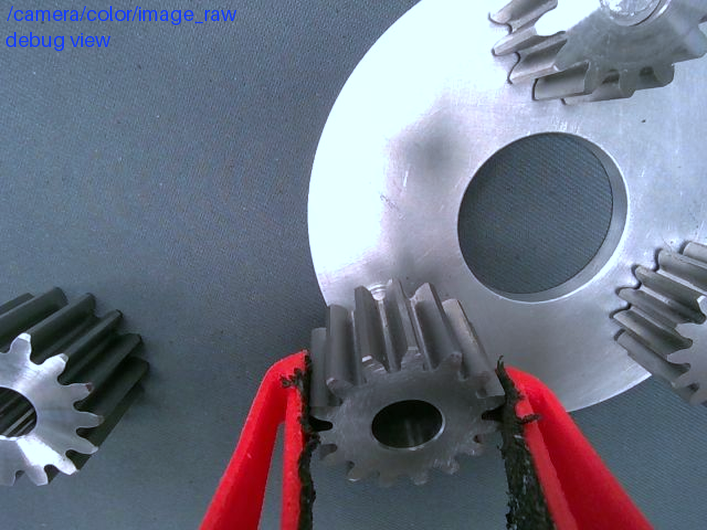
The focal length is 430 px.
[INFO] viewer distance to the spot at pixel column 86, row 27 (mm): 115
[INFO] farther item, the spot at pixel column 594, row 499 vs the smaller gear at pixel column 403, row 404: smaller gear at pixel column 403, row 404
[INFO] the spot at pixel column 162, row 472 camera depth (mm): 161
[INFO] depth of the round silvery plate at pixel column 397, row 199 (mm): 126
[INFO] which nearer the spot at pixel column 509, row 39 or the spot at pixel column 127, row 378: spot at pixel column 509, row 39
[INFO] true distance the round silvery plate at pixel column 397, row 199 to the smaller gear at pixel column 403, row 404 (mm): 59
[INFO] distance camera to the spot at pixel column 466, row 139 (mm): 121
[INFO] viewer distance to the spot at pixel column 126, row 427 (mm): 155
